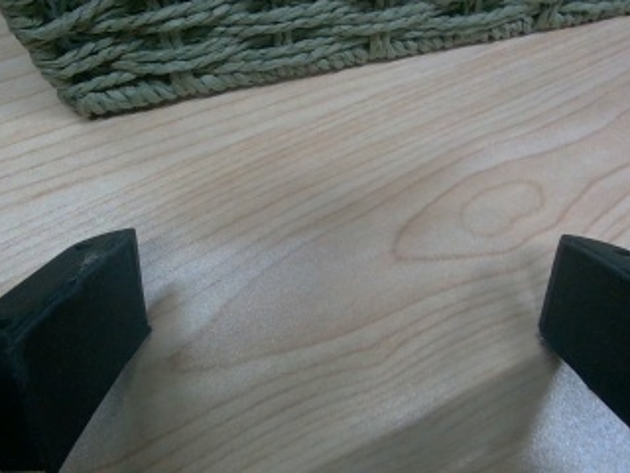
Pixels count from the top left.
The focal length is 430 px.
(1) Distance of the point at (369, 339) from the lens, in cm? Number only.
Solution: 9.6
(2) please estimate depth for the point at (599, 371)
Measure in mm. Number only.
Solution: 75
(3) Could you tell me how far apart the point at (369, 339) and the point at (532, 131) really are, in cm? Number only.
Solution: 7.8
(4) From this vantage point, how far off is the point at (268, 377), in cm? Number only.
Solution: 9.1
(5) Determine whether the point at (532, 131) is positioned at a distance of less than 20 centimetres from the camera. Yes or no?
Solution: Yes
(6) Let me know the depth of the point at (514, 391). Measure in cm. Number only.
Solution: 9.2
